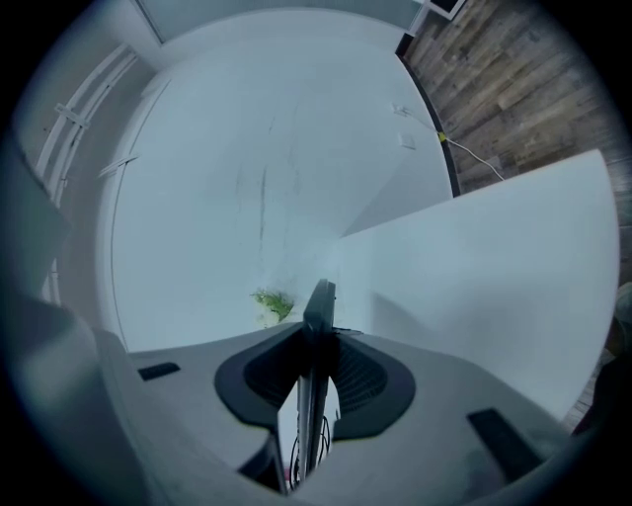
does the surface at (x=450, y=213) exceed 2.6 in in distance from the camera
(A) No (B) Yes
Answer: B
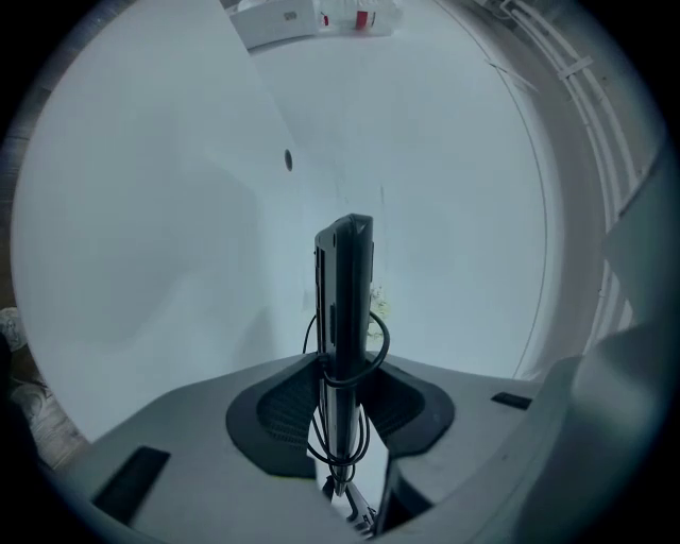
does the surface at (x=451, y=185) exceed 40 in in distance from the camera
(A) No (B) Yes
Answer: A
